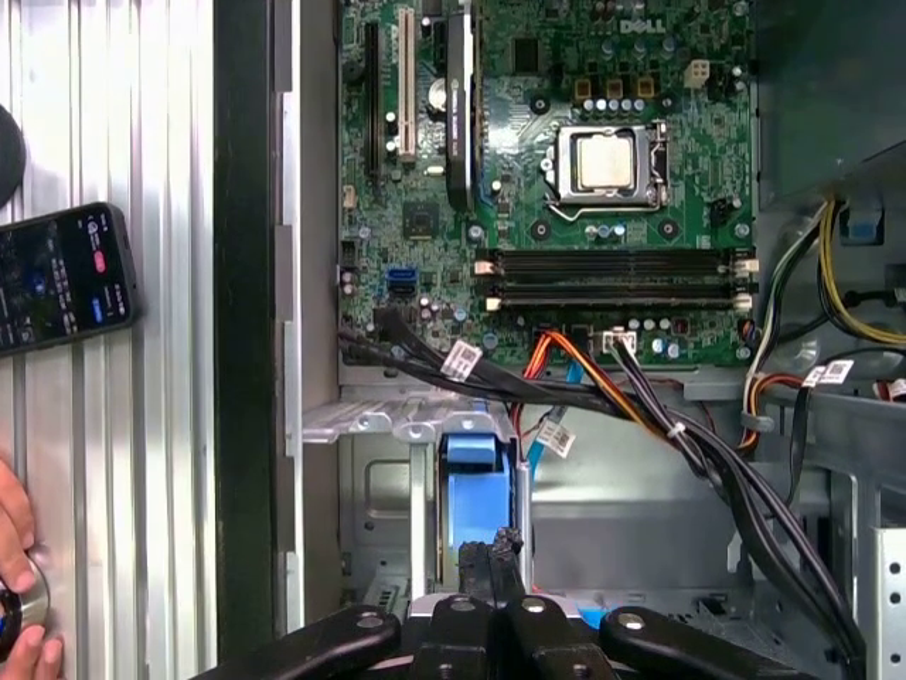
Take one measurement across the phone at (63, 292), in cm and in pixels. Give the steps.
Real span ~ 7.7 cm
Opposite edges: (46, 215), (73, 337)
Span in the image = sqrt((73 - 46)**2 + (337 - 215)**2) = 125 px
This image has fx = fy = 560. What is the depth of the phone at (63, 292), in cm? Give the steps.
Distance = focal length * real span / span in the image = 560 * 7.7 / 125 = 34.5 cm
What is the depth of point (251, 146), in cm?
17.7
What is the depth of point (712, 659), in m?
0.099
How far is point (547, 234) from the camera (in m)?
0.328
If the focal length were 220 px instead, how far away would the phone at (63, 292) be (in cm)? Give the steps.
Distance = focal length * real span / span in the image = 220 * 7.7 / 125 = 13.6 cm
